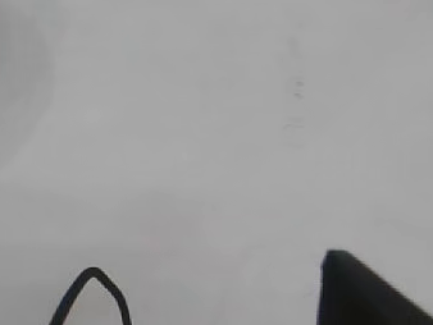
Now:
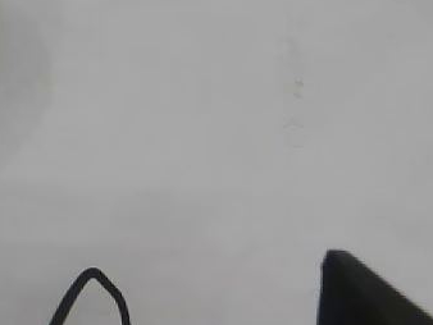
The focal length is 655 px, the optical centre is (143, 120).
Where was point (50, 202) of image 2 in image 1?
[50, 202]
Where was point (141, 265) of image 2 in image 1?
[141, 265]
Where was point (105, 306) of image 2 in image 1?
[105, 305]
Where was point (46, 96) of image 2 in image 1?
[47, 96]
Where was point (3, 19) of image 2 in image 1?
[3, 20]
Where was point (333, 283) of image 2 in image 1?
on the gripper
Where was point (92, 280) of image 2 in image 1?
[93, 279]
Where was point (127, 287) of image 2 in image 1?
[127, 286]
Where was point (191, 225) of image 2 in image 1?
[191, 225]
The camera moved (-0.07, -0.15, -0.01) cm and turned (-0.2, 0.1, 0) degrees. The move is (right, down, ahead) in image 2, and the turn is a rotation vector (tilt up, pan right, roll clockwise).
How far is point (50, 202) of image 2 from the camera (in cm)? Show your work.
Same point in image 1: (50, 202)
Lens distortion: small
Corrected for the turn = (50, 202) rotated by (0.2, -0.1, 0) degrees = (49, 200)
Shift in y = 200 - 202 = -2 px, too small to triangulate
Depth by eye ≈ 39.1 cm
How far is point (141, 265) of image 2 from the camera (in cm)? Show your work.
Same point in image 1: (141, 265)
Lens distortion: small
Corrected for the turn = (141, 265) rotated by (0.2, -0.1, 0) degrees = (140, 263)
Shift in y = 263 - 265 = -2 px, too small to triangulate
Depth by eye ≈ 36.2 cm
